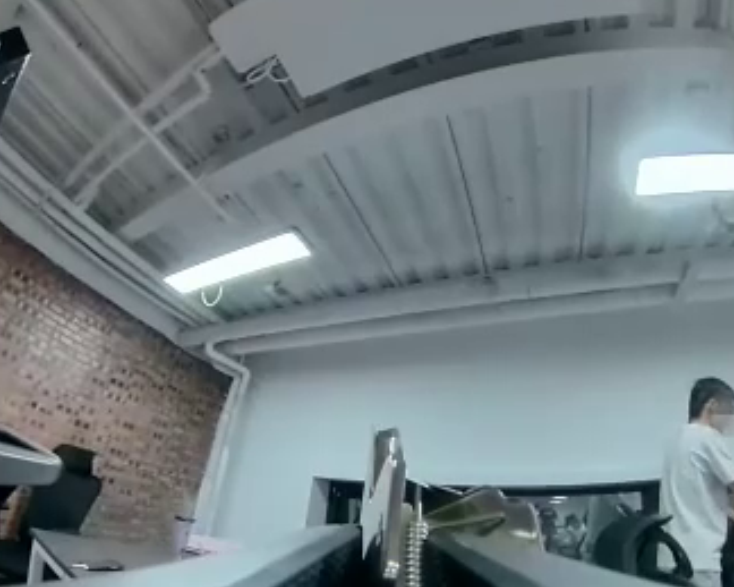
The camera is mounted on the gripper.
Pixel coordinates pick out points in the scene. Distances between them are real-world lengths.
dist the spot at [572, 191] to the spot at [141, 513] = 3.65 m.
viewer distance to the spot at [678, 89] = 1.13 m.
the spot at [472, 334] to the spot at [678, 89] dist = 1.98 m.
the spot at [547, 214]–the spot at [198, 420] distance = 3.13 m.
